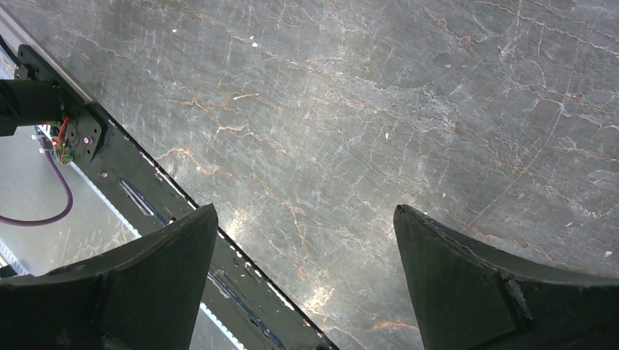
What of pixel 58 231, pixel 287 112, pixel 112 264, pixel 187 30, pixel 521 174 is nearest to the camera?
pixel 112 264

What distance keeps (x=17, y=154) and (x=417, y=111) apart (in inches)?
26.78

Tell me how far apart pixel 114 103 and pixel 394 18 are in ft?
1.243

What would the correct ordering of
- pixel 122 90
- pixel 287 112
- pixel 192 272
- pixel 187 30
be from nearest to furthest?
pixel 192 272 < pixel 287 112 < pixel 187 30 < pixel 122 90

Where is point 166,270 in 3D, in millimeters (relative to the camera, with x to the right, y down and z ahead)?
(-43, 29, 96)

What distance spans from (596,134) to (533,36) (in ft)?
0.277

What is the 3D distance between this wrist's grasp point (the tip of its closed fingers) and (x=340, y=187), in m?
0.173

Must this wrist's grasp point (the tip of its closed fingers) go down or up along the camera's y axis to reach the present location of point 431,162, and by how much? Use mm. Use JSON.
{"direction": "up", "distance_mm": 28}

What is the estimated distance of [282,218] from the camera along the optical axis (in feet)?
1.177

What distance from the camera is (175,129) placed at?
39.4 centimetres

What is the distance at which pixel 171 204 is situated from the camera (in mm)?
429

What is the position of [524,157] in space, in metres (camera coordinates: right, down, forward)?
(0.171, -0.015, 0.248)

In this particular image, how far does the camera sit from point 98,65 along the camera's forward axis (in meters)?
0.424

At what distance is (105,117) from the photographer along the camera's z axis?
17.41 inches

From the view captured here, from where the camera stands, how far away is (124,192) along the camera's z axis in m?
0.459

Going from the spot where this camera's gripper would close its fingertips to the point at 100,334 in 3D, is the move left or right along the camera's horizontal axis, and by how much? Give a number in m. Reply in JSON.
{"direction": "left", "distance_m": 0.043}

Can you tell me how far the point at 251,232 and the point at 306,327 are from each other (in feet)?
0.435

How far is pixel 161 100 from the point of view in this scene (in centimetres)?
39.2

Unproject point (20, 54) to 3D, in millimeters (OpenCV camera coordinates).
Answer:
(-437, -186, 477)

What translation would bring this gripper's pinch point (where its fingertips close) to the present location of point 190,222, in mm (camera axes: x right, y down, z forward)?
(-42, 0, -32)

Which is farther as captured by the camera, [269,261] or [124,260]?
[269,261]

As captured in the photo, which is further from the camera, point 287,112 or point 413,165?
point 287,112

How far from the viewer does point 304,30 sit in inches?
11.69

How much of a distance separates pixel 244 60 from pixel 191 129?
112mm

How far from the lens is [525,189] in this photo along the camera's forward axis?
25.2 cm

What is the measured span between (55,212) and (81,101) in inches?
9.45

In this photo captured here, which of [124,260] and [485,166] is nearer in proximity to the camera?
[124,260]
